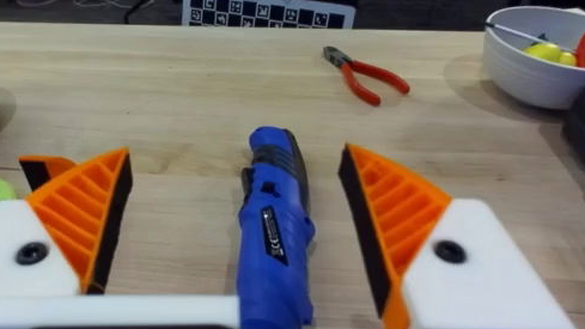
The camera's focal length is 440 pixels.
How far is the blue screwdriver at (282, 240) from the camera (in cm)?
31.7
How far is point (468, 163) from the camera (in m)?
0.42
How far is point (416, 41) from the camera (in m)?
0.61
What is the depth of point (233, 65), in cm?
56.5
